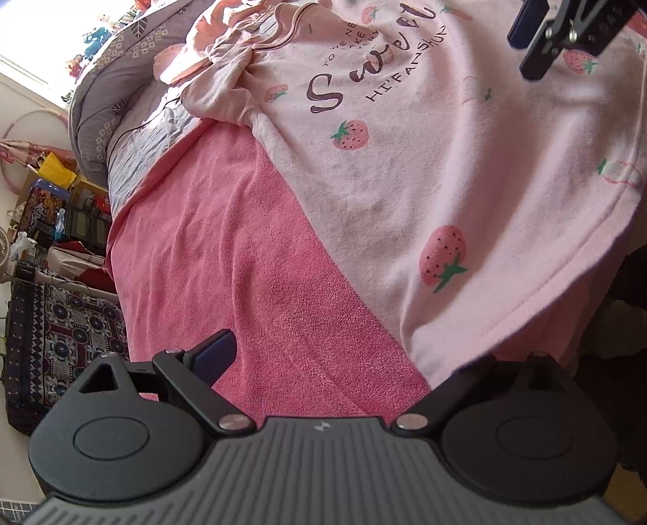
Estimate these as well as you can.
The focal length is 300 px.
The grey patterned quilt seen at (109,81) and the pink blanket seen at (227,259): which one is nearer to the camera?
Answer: The pink blanket.
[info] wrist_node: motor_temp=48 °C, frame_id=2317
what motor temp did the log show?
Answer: 48 °C
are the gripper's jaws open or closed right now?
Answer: the gripper is open, with its jaws spread wide apart.
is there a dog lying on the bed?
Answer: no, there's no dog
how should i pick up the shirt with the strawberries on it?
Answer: pinch a fold of the fabric gently and lift it slowly so it doesn't drag the cloth underneath along.
